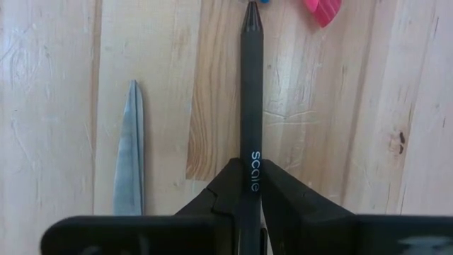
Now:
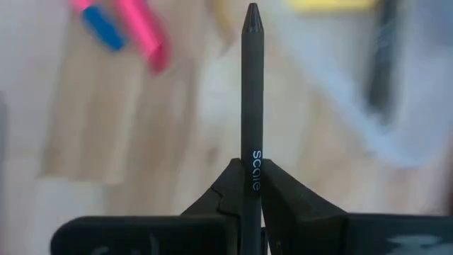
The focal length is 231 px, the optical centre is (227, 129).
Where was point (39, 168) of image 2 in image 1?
[179, 155]
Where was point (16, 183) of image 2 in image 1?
[155, 176]
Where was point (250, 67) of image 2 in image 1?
moved
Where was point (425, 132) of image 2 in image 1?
out of view
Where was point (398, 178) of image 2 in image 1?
out of view
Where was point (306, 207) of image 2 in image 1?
on the gripper
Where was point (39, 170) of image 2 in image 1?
[180, 158]
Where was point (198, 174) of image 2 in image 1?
[404, 158]
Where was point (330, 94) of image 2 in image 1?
out of view
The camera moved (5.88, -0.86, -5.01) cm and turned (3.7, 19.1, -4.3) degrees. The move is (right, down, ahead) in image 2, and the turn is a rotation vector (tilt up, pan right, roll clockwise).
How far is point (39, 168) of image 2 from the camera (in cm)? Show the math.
Same point in image 1: (179, 155)
Lens distortion: small
With the camera's turn undone = (179, 155) rotated by (-3.7, -19.1, 4.3) degrees = (85, 168)
Shift in x = 85 - 39 = 46 px
Pixels from centre = 85 - 227 = -142 px
Depth = (focal length * move right - pixels from centre * move ahead) / shift = (231 * 5.88 - (-142) * (-5.01)) / 46 = (1358.28 - 711.42) / 46 = 646.86 / 46 = 14.1 cm
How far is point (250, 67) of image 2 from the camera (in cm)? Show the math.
Same point in image 1: it moved, so can't triangulate
Estimated depth ≈ 8.8 cm
